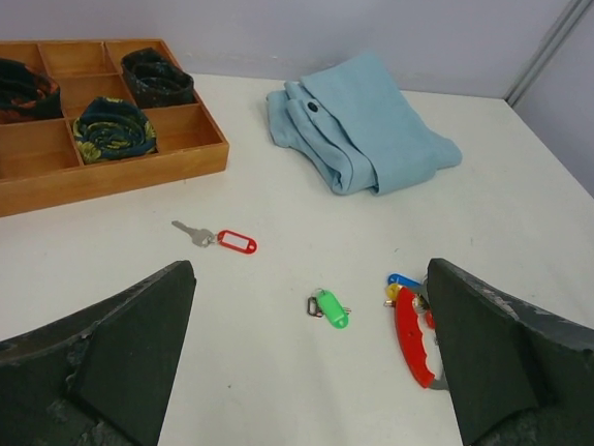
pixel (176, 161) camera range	50.0 centimetres
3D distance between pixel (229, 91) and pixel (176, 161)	23.1 centimetres
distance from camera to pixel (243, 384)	38.8 centimetres
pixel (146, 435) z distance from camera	10.8 centimetres
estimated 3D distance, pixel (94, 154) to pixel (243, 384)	29.4 centimetres
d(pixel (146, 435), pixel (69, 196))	42.0 centimetres
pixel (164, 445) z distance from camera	34.3 centimetres
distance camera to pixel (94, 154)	45.3 centimetres
